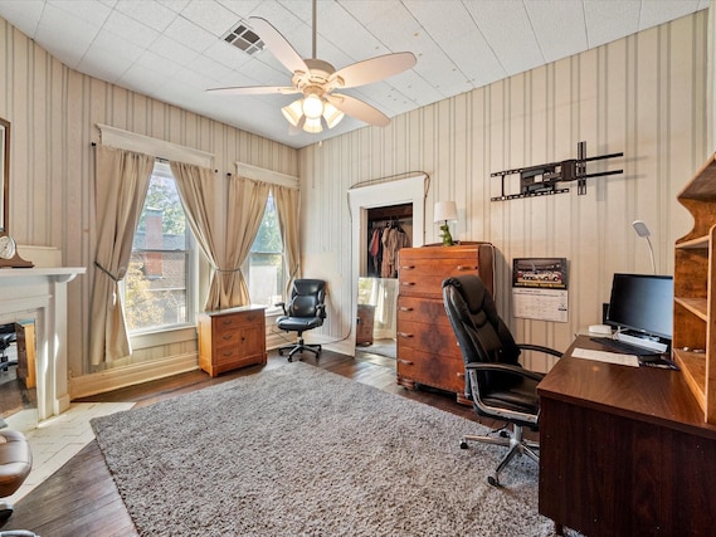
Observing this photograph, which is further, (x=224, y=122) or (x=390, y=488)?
(x=224, y=122)

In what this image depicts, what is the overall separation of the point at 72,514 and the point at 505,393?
2381 millimetres

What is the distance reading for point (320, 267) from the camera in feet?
15.7

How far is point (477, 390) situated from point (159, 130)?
3.93 meters

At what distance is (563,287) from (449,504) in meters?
2.07

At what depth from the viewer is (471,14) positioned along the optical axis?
7.58 ft

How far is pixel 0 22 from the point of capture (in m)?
2.15

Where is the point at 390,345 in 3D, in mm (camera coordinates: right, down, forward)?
(407, 987, 4152)

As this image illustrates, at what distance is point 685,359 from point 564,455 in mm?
745

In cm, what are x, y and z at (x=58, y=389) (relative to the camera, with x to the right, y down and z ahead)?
(-250, 101, 255)

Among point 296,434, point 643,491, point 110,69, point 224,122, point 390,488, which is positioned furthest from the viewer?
point 224,122

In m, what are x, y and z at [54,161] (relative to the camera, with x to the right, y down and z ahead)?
(-2.66, -0.93, 2.67)

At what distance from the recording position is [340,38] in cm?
247

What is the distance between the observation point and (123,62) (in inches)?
106

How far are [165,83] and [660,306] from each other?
433cm

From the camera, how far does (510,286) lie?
3172 millimetres

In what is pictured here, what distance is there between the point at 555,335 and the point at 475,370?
1528 millimetres

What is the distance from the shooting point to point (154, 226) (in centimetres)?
345

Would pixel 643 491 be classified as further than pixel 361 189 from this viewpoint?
No

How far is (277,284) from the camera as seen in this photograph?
482 centimetres

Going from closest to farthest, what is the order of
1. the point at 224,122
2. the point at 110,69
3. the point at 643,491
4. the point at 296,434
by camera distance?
the point at 643,491, the point at 296,434, the point at 110,69, the point at 224,122

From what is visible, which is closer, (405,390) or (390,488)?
(390,488)

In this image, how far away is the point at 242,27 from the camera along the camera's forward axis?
2.35 m
